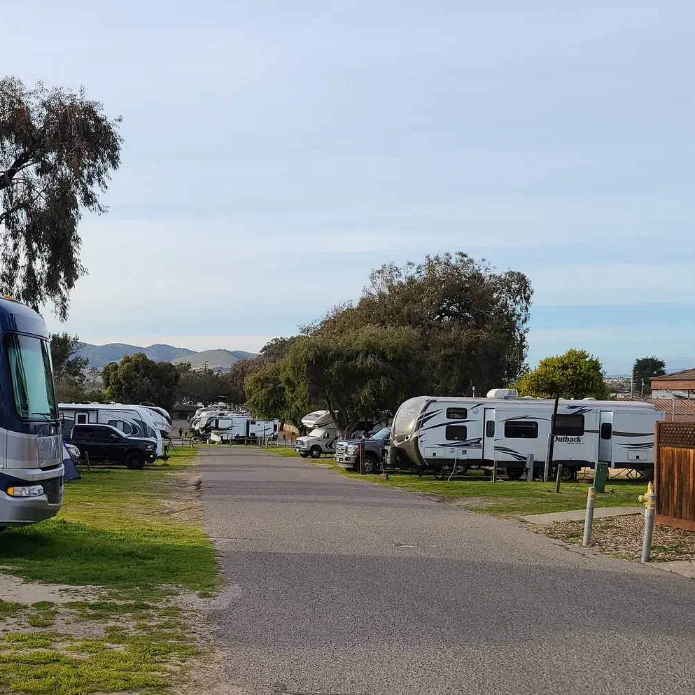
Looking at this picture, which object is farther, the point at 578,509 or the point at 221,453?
the point at 221,453

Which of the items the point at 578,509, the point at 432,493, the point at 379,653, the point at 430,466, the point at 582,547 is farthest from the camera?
the point at 430,466

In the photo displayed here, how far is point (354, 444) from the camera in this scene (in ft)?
124

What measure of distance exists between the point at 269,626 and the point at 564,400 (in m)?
26.2

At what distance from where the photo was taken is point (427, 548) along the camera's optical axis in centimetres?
1513

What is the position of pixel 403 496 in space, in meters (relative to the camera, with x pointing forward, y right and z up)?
(26.03, 1.32, -3.53)

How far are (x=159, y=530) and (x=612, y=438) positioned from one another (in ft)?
69.8

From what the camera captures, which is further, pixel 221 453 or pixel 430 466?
pixel 221 453

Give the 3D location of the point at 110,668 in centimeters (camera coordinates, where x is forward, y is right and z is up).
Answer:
(721, -161, -219)

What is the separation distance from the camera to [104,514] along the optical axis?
18.2 meters

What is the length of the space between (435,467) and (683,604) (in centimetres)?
2310

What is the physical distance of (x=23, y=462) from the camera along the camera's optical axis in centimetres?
1193

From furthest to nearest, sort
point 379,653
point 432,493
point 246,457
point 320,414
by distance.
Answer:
1. point 320,414
2. point 246,457
3. point 432,493
4. point 379,653

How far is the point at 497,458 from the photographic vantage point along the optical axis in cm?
3335

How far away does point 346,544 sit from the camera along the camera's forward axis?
15.2 m

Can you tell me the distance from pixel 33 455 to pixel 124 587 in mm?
2296

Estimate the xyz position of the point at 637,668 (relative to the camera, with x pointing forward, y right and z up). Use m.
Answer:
(8.09, 2.11, -2.34)

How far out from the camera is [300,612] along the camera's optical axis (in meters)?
9.70

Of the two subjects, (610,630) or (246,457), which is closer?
(610,630)

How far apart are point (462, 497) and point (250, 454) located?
29794 mm

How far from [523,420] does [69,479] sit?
21491 mm

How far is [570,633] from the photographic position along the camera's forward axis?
932 cm

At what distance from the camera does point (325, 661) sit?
7804 millimetres
